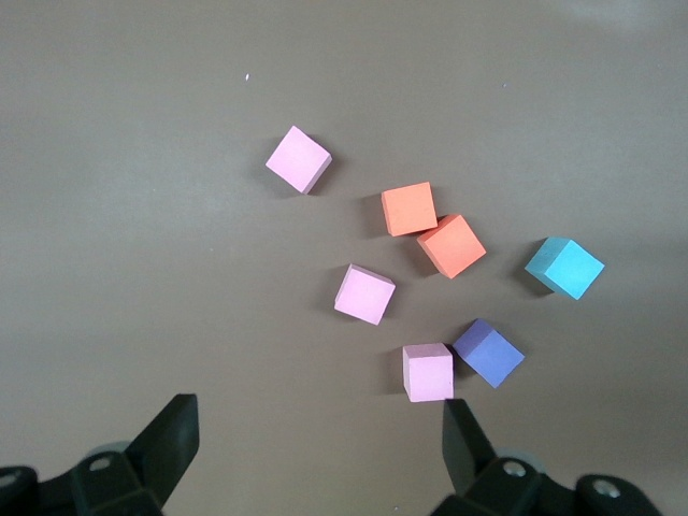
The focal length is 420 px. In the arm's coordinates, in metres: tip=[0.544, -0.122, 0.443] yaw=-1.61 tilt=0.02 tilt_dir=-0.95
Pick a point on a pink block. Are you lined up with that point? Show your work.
Pink block: at (299, 160)
Where the gripper would land: (337, 281)
Error right in the image ≈ -0.044 m
Error up in the image ≈ 0.163 m
Image right, in the arm's axes = (cos(yaw), sin(yaw)) = (cos(-1.61), sin(-1.61)) = (-0.039, -0.999)
Image up, in the arm's axes = (-sin(yaw), cos(yaw)) = (0.999, -0.039)
Move = error right * image right + error up * image up = -0.044 * (-0.039, -0.999) + 0.163 * (0.999, -0.039) = (0.165, 0.038) m
Goal = tip + move = (0.544, -0.122) + (0.165, 0.038) = (0.709, -0.084) m
Length of the move = sqrt(0.165^2 + 0.038^2) = 0.169 m
Lined up (within 0.02 m)? 0.169 >= 0.02, so no
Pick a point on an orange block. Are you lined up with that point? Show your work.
Orange block: at (453, 246)
Where the gripper would land: (337, 281)
Error right in the image ≈ 0.154 m
Error up in the image ≈ 0.050 m
Image right, in the arm's axes = (cos(yaw), sin(yaw)) = (cos(-1.61), sin(-1.61)) = (-0.039, -0.999)
Image up, in the arm's axes = (-sin(yaw), cos(yaw)) = (0.999, -0.039)
Move = error right * image right + error up * image up = 0.154 * (-0.039, -0.999) + 0.050 * (0.999, -0.039) = (0.044, -0.156) m
Goal = tip + move = (0.544, -0.122) + (0.044, -0.156) = (0.588, -0.278) m
Length of the move = sqrt(0.044^2 + (-0.156)^2) = 0.162 m
Lined up (within 0.02 m)? 0.162 >= 0.02, so no
